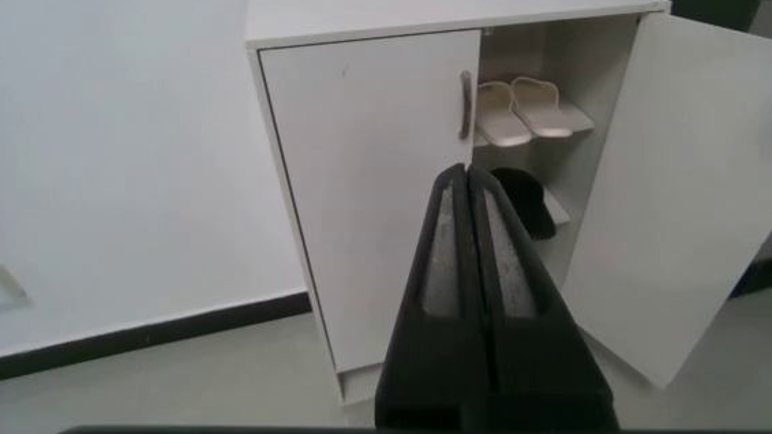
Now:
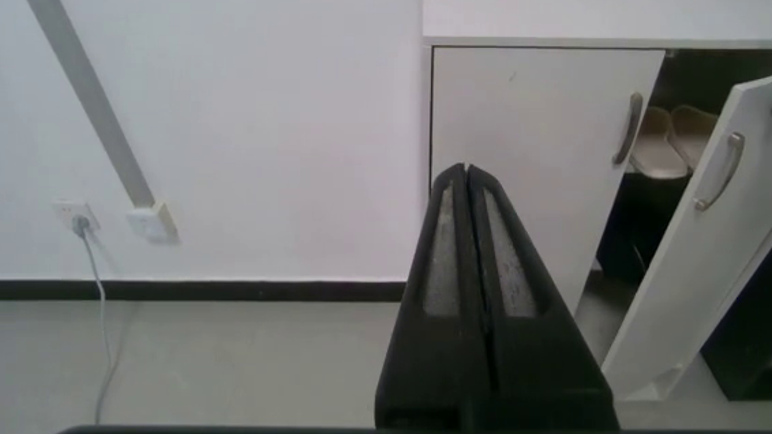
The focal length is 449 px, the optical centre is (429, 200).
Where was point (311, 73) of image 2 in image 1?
[151, 93]
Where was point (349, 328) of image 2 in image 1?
[253, 352]
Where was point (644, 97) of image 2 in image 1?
[472, 74]
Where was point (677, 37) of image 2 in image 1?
[489, 16]
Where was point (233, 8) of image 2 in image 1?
[40, 33]
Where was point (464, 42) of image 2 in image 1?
[287, 43]
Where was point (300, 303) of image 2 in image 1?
[195, 339]
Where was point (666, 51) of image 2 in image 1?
[481, 30]
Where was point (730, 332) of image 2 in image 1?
hidden
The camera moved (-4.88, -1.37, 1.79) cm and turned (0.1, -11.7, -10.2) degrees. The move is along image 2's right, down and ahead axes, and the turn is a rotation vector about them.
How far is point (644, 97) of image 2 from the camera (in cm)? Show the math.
Match in image 1: (472, 74)
Lens distortion: small
Without the rotation = (472, 74) rotated by (-0.1, 11.7, 10.2) degrees = (590, 87)
Shift in x = 590 - 644 = -54 px
Pixels from centre = 590 - 429 = 161 px
Depth = (focal length · move right - pixels from centre · move ahead) / shift = (449 · (-4.88) - 161 · 1.79) / (-54) = (-2191.12 - 288.19) / (-54) = -2479.31 / (-54) = 45.9 cm
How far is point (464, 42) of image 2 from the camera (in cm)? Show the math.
Match in image 1: (287, 43)
Lens distortion: small
Without the rotation = (287, 43) rotated by (-0.1, 11.7, 10.2) degrees = (411, 36)
Shift in x = 411 - 464 = -53 px
Pixels from centre = 411 - 429 = -18 px
Depth = (focal length · move right - pixels from centre · move ahead) / shift = (449 · (-4.88) - (-18) · 1.79) / (-53) = (-2191.12 - (-32.22)) / (-53) = -2158.9 / (-53) = 40.7 cm
